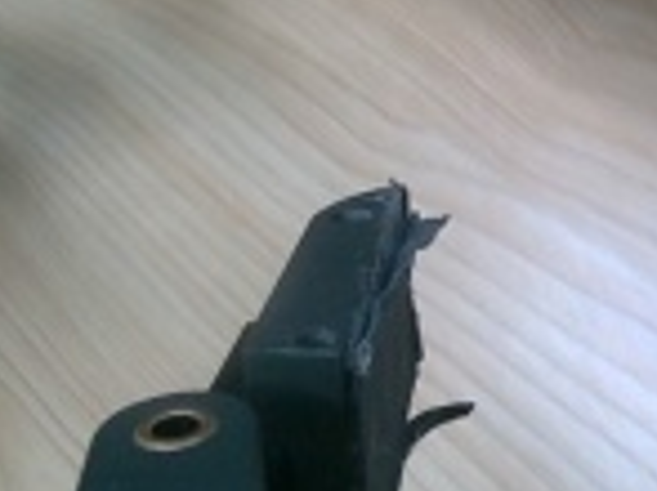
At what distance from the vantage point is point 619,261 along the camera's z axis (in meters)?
0.214

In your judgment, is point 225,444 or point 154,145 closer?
point 225,444

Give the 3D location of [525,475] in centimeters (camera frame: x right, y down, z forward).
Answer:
(4.1, 4.7, 19.8)

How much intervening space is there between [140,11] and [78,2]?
3.3 cm

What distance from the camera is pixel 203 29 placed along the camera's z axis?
33.2 cm

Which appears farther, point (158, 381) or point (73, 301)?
point (73, 301)

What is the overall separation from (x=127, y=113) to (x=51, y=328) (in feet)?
0.251

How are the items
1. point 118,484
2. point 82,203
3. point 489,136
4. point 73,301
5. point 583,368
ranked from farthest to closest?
point 82,203, point 73,301, point 489,136, point 583,368, point 118,484

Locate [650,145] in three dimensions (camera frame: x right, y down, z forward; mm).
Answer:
(78, -25, 227)

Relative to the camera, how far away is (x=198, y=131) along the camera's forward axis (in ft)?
0.998

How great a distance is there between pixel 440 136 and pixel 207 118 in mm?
81

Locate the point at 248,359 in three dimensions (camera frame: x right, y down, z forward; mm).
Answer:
(-6, 8, 76)

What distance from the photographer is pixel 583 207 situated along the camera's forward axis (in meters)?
0.227

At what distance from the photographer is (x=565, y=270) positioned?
0.721 ft

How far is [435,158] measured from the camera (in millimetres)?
256

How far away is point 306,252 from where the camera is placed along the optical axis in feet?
0.300

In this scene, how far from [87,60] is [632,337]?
0.735 feet

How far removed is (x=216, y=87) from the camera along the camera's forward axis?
1.024 ft

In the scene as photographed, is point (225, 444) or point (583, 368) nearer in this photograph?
point (225, 444)

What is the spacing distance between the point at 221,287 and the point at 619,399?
0.370 ft

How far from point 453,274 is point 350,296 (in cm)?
15.4

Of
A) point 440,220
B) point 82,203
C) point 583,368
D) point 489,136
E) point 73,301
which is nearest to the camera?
point 583,368

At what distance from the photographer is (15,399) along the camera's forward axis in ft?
0.905
